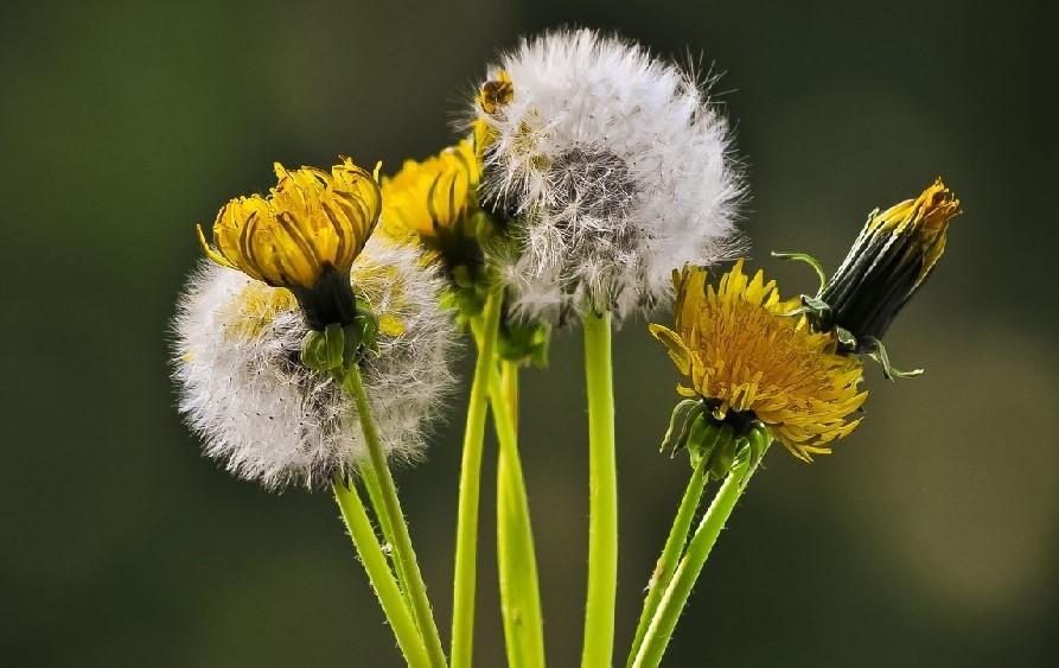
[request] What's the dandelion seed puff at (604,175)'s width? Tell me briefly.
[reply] Probably around 0.040 m.
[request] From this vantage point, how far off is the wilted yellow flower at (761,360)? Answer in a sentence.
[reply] I'd estimate 0.242 m.
